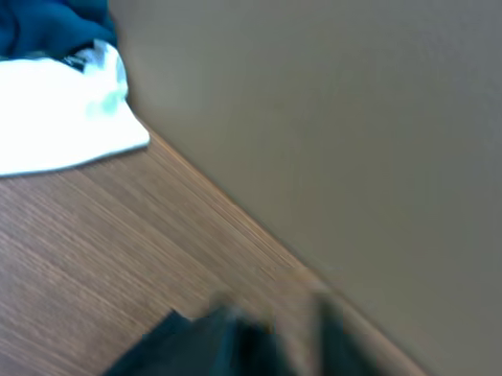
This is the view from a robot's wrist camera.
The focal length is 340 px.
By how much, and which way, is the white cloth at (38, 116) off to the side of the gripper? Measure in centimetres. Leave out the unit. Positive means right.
-17.4
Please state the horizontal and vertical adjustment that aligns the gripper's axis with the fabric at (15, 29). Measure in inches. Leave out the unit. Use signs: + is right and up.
(-7.3, 2.7)
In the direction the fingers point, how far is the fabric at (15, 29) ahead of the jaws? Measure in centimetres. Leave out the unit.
19.3
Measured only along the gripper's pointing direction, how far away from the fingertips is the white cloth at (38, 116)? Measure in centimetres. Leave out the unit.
17.3
